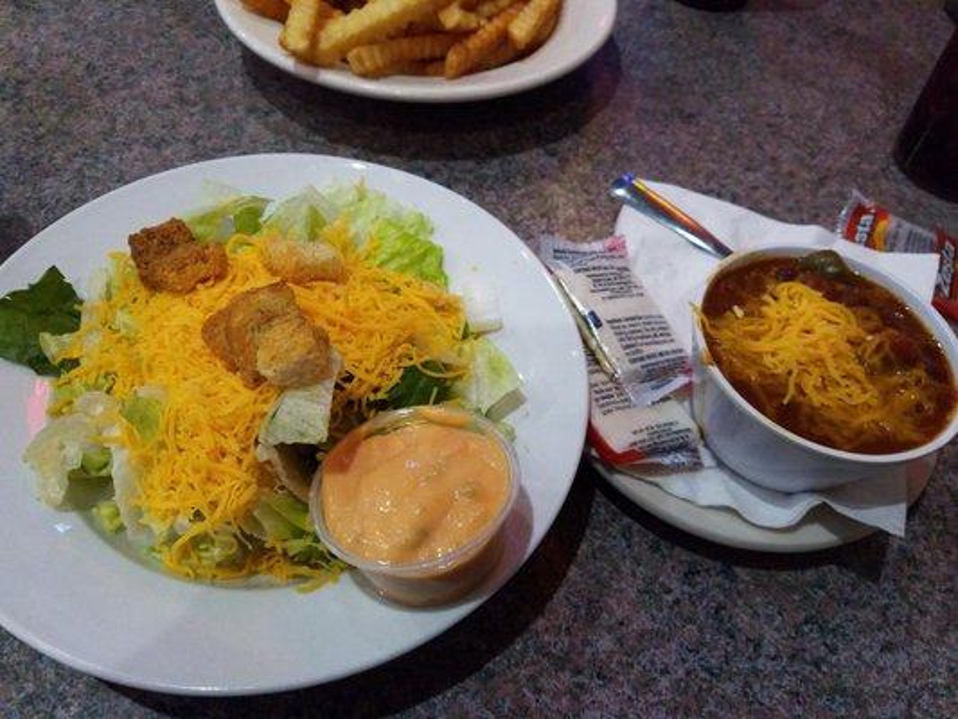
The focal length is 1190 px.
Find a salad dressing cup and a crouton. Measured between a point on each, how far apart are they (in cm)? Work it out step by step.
Salad dressing cup: pixel (448, 563), depth ≈ 38.7 cm
Crouton: pixel (268, 338), depth ≈ 41.4 cm
Gap in the image plane ≈ 9.7 cm
Depth gap = 41.4 − 38.7 = 2.7 cm
Distance = √(gap in the image plane² + depth gap²) = √(9.7² + 2.7²) = 10.1 cm
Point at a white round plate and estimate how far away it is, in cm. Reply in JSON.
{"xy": [746, 531], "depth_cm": 44.0}
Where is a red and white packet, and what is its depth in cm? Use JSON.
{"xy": [903, 239], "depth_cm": 54.3}
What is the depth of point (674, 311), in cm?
49.6
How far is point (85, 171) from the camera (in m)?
0.58
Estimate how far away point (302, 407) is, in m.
0.42
